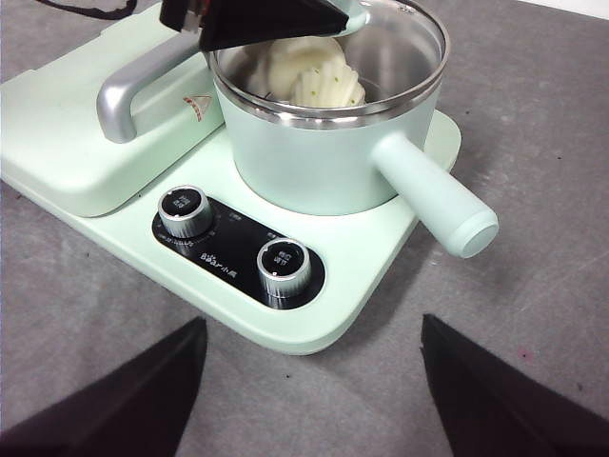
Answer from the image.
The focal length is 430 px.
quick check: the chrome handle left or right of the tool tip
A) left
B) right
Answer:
A
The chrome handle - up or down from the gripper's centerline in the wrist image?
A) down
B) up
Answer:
B
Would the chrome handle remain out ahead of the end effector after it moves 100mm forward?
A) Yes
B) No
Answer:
A
